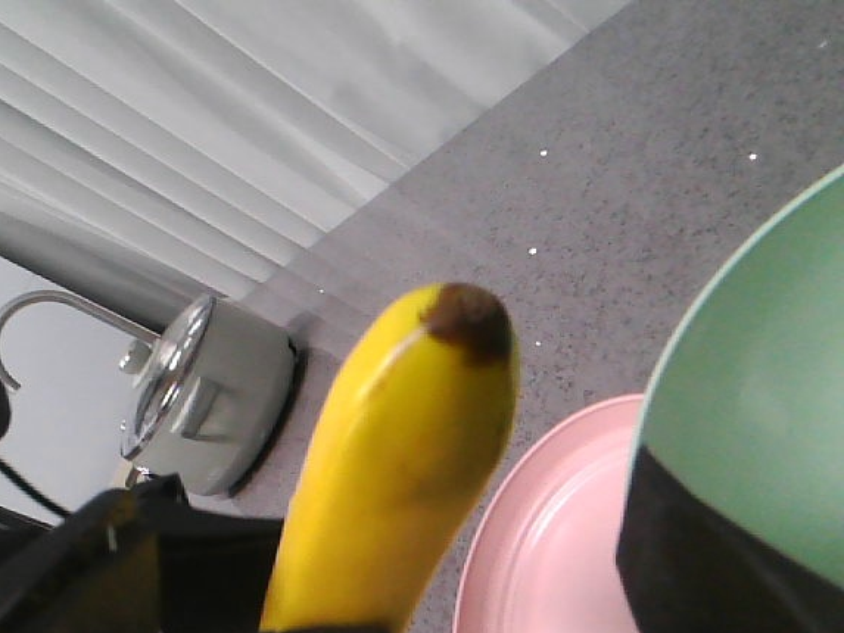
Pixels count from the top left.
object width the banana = 3 cm.
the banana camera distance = 11 cm.
